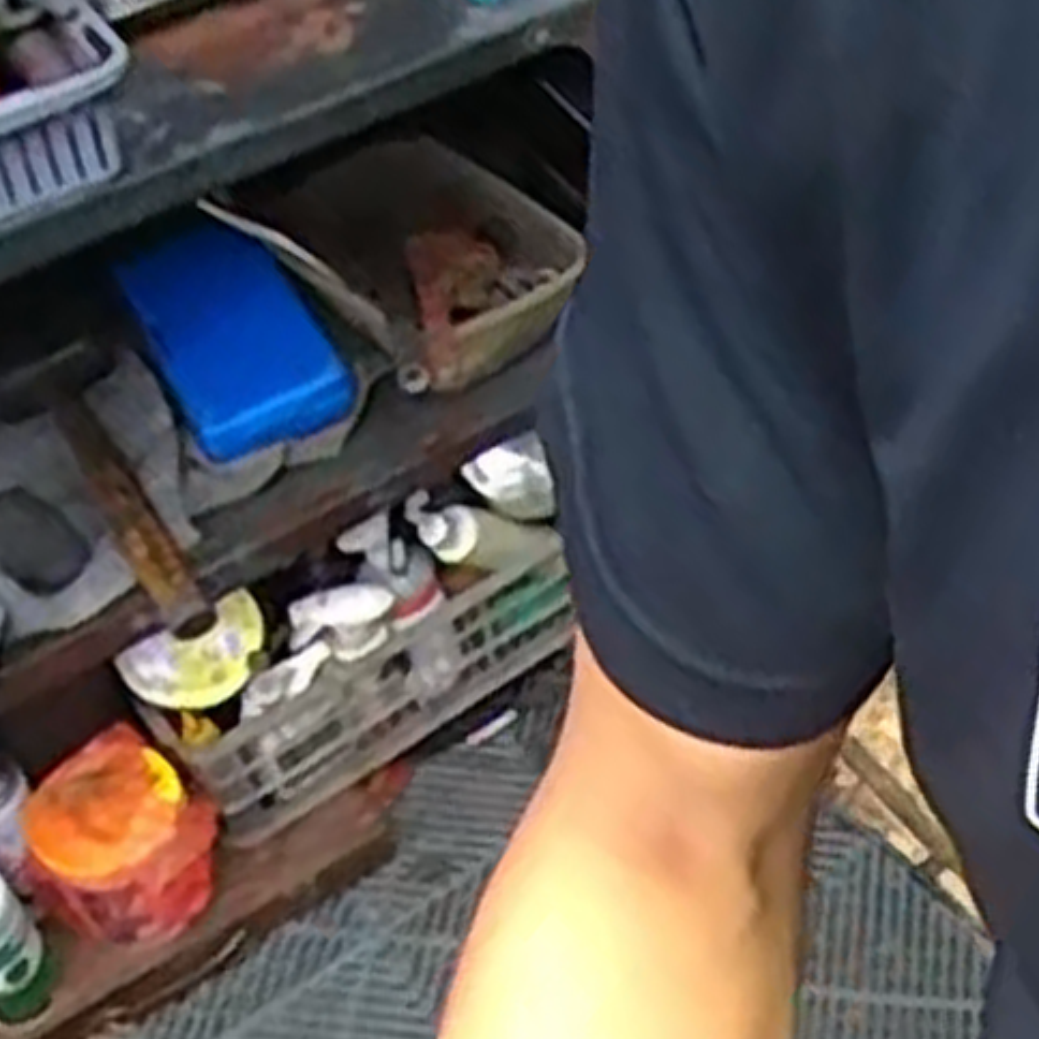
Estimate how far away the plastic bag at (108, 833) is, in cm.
137.5
